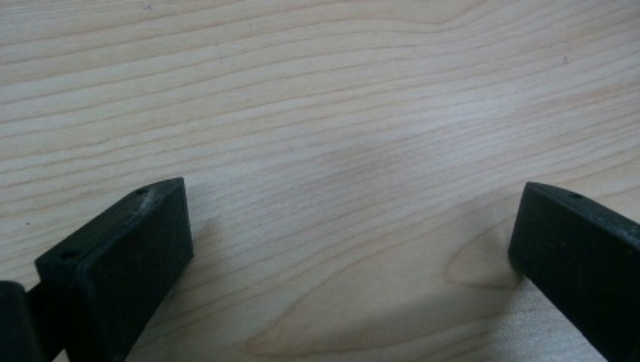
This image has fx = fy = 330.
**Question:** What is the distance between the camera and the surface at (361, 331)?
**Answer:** 8.9cm

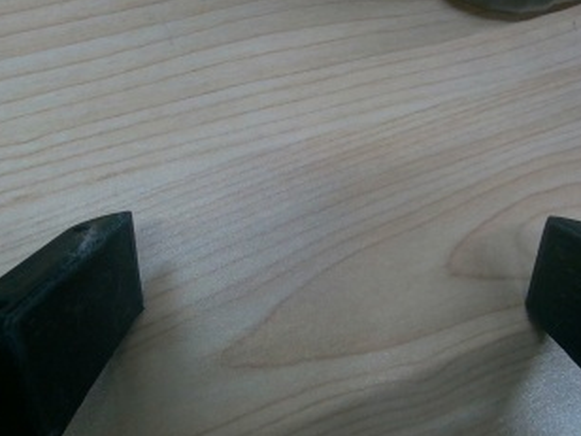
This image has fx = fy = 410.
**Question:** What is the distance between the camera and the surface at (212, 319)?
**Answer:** 9.8cm

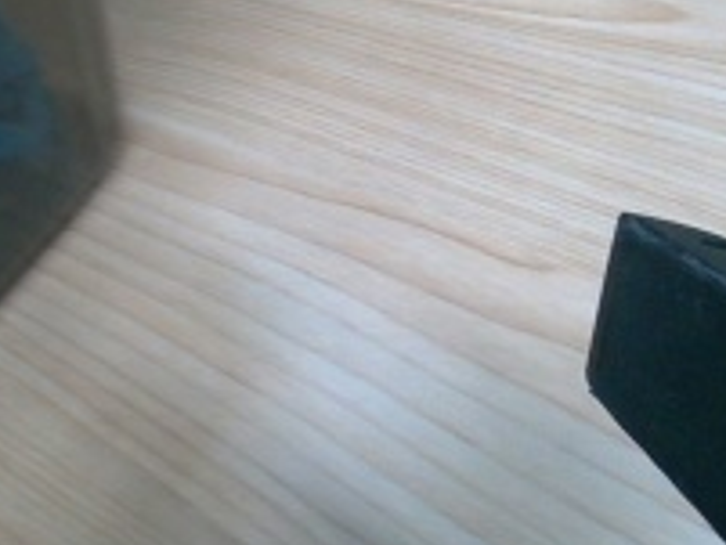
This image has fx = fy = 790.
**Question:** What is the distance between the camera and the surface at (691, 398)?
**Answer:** 8.9cm

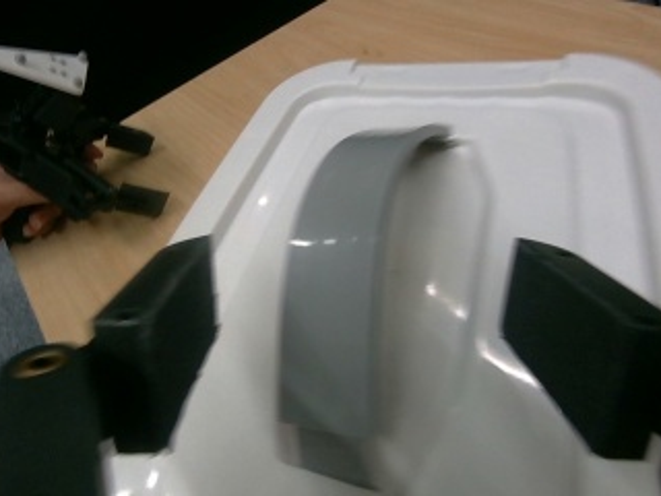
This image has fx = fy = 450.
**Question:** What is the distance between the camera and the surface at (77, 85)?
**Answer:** 32.0cm

